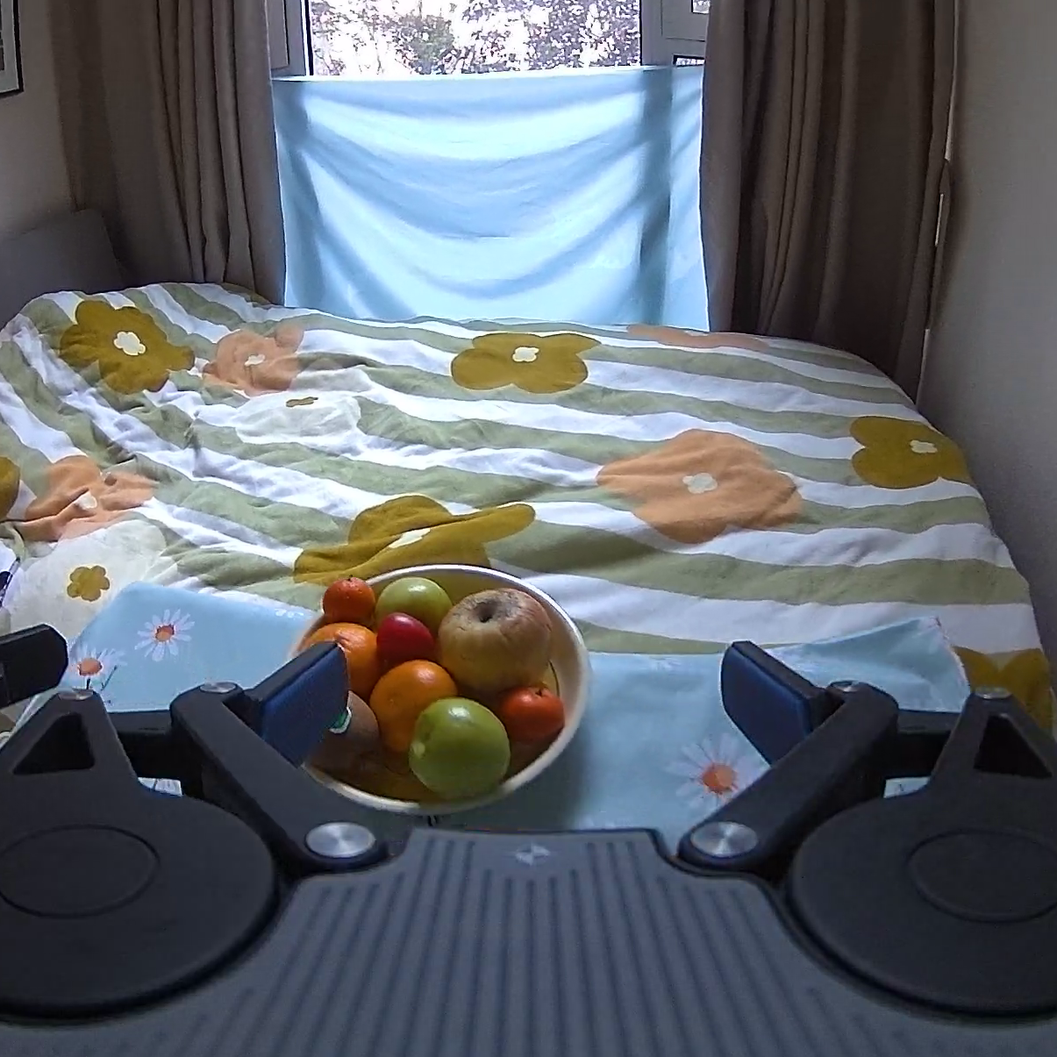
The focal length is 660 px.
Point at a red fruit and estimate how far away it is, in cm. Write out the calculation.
Pixel: (401, 639)
Opposite edges: (376, 640), (432, 633)
Size in pixels = √((432 − 376)² + (640 − 633)²) = 56 px
Real size ≈ 3.6 cm
Distance = focal length × real size / size in pixels = 660 × 3.6 / 56 = 42.4 cm
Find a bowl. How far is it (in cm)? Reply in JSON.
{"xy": [572, 686], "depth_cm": 40.1}
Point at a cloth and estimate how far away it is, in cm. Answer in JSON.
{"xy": [830, 60], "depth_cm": 106.4}
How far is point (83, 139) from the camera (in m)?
1.30
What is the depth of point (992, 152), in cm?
89.8
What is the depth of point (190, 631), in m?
0.47
